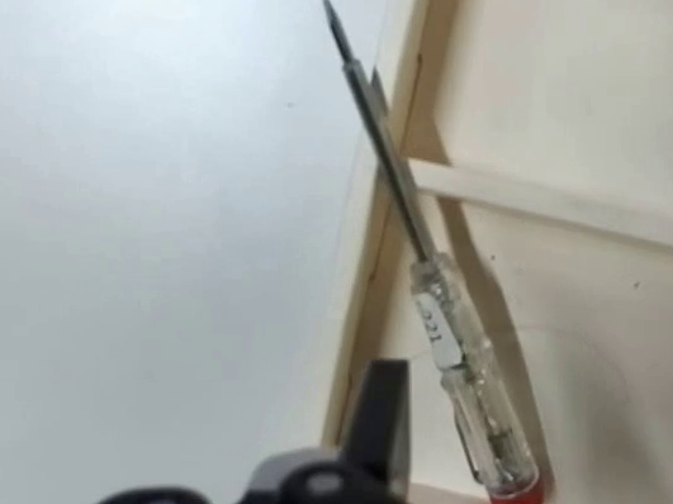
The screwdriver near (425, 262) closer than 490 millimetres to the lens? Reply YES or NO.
YES.
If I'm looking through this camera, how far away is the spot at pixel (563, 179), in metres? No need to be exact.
0.24 metres from the camera.
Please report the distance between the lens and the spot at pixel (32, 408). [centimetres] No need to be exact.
Roughly 28 centimetres from the viewpoint.
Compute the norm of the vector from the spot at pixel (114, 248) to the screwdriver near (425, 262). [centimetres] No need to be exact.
That's roughly 9 centimetres.
